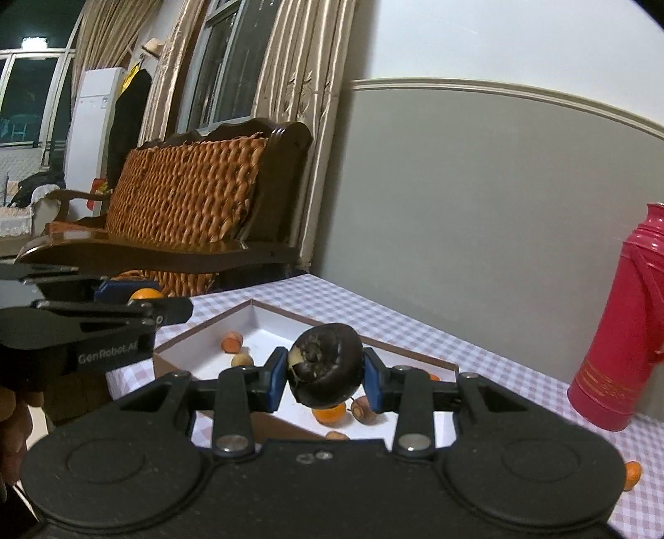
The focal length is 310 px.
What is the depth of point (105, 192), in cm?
181.1
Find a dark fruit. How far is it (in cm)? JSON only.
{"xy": [326, 369], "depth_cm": 12.4}
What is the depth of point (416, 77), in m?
0.618
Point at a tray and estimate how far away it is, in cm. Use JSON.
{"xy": [266, 326], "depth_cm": 48.1}
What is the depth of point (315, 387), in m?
0.122
